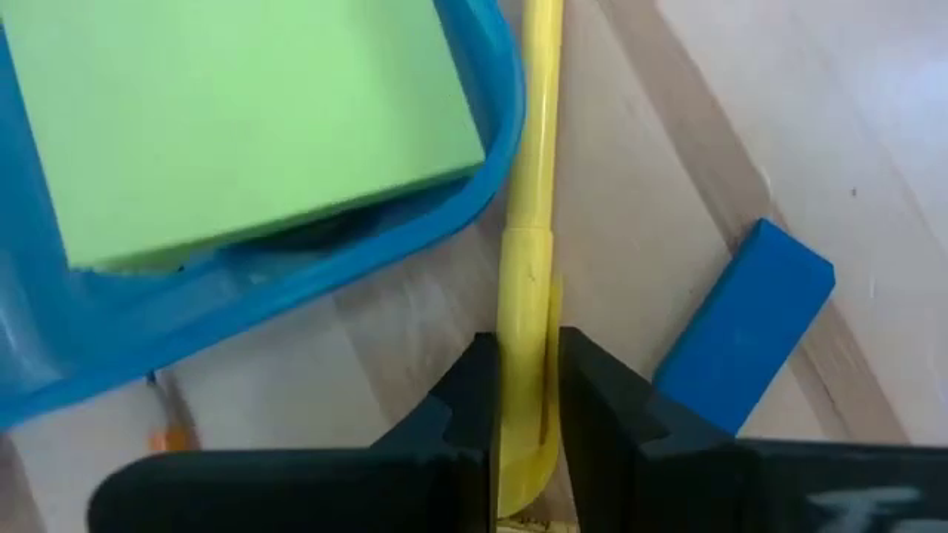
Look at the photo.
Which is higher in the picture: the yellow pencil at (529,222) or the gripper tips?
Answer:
The yellow pencil at (529,222) is higher in the picture.
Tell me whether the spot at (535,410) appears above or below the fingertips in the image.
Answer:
The spot at (535,410) appears below the fingertips in the image.
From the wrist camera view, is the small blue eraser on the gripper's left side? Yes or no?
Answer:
No.
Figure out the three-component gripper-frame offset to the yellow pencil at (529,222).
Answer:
I'd say 0.1 cm to the right, 2.9 cm up and 0.8 cm forward.
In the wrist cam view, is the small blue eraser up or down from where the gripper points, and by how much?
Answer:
Around 0.7 cm up, I think.
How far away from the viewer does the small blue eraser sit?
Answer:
It's about 10.3 cm away.
